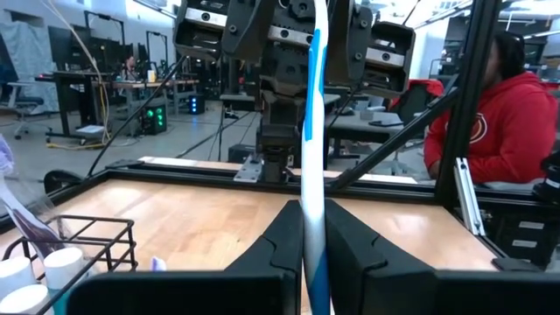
Which object has the greater depth, the surface at (150, 71) or the surface at (289, 213)? -> Between the surface at (150, 71) and the surface at (289, 213), the more distant from the lens is the surface at (150, 71).
Tell me the distance from the viewpoint to the surface at (38, 57). Measure in cm. -> The surface at (38, 57) lies at roughly 446.3 centimetres from the camera.
So how far away from us is the surface at (500, 161) in this picture (cm)? -> From the lens, the surface at (500, 161) is about 100.8 centimetres away.
Which is the closer of the two, the surface at (387, 262) or the surface at (403, 245)? -> Measured from the camera, the closer of the surface at (387, 262) and the surface at (403, 245) is the surface at (387, 262).
The surface at (387, 262) is how far from the surface at (38, 57) (cm)? -> Taking depth into account, the surface at (38, 57) and the surface at (387, 262) are 612.2 centimetres apart.
